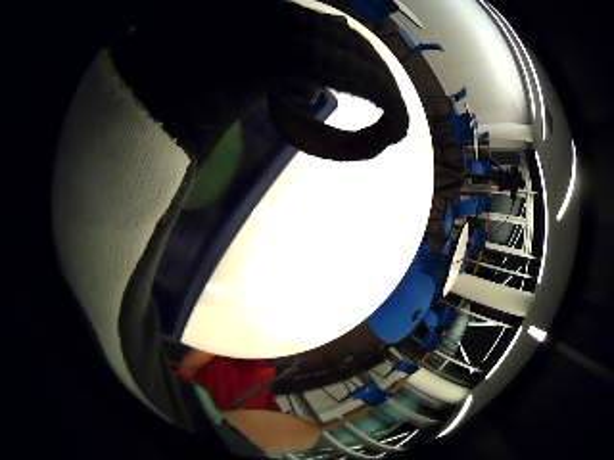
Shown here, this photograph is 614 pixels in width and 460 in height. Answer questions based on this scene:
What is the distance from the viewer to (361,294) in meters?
0.393

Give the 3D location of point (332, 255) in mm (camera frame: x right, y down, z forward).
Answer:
(46, 76, 309)

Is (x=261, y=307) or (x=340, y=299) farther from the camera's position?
(x=340, y=299)

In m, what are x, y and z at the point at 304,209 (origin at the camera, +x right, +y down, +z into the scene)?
(-0.014, -0.020, 0.255)

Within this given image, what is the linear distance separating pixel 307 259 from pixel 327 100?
0.264m

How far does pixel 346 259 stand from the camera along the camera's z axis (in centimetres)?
33.1

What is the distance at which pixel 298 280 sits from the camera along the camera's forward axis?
0.281 metres

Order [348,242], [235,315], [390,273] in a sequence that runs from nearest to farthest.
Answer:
[235,315] → [348,242] → [390,273]

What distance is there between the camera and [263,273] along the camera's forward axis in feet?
0.800

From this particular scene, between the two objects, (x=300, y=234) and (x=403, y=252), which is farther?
(x=403, y=252)

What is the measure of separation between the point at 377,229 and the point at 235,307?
371 millimetres

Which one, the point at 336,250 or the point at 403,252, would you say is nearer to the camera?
the point at 336,250

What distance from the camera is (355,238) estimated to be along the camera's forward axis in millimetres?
330

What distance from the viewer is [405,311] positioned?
628 millimetres

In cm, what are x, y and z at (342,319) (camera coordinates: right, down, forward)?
(9.2, 29.6, 37.9)

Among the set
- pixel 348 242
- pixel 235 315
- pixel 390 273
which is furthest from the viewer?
pixel 390 273

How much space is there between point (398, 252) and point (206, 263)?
50.8 centimetres

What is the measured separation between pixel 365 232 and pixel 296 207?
0.625 ft

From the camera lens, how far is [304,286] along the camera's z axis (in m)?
0.291

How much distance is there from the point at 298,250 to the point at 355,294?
0.804 ft

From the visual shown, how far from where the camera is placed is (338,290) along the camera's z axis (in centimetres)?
34.2

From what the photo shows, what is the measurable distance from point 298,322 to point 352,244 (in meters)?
0.231

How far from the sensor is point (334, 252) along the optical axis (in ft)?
1.014
